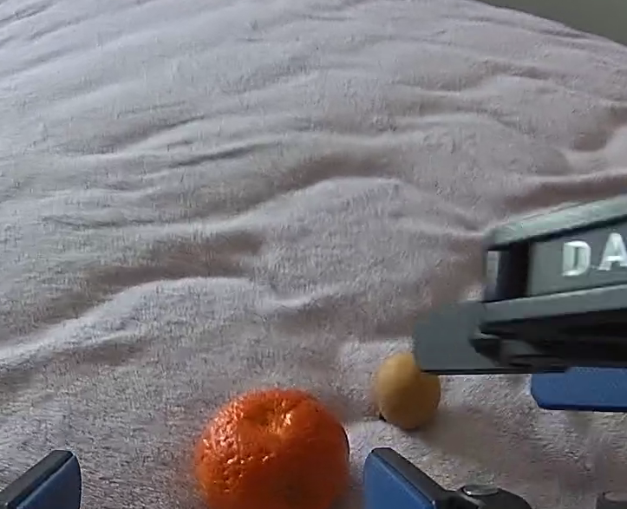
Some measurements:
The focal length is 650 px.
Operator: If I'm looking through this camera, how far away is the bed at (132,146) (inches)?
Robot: Roughly 15.7 in from the viewpoint.
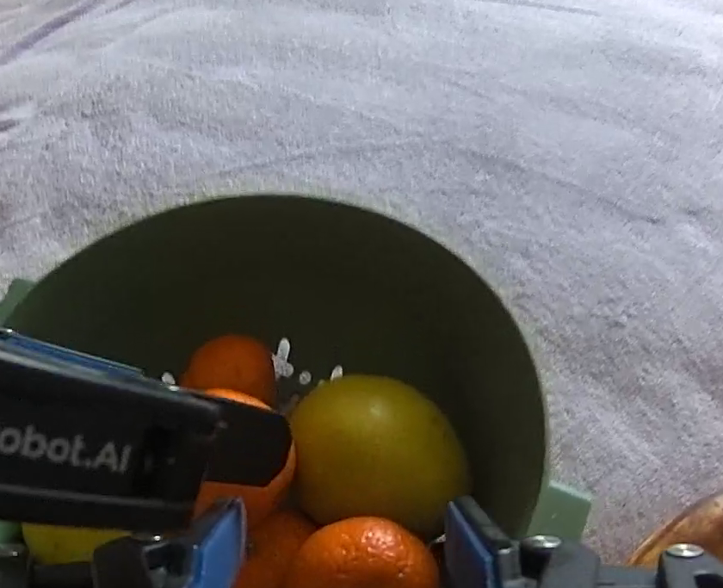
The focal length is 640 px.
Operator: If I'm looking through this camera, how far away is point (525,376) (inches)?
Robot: Roughly 7.9 in from the viewpoint.
